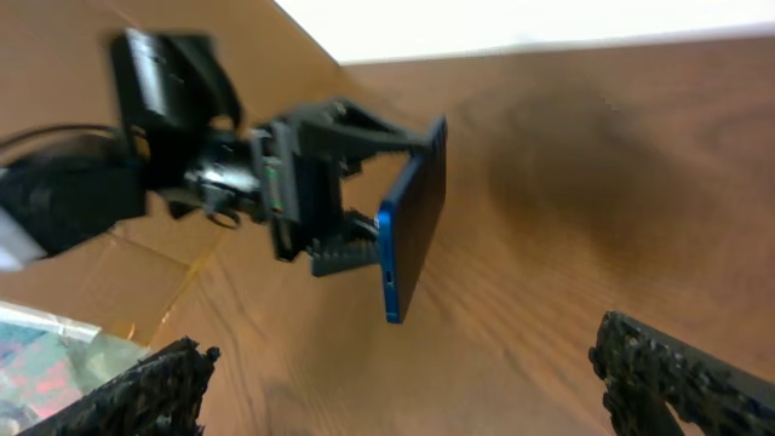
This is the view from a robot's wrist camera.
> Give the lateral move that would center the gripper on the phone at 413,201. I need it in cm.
1.5 cm right, more or less.
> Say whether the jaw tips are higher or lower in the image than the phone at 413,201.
In the image, the jaw tips appear lower than the phone at 413,201.
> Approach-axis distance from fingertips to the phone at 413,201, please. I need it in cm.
Approx. 12.3 cm.
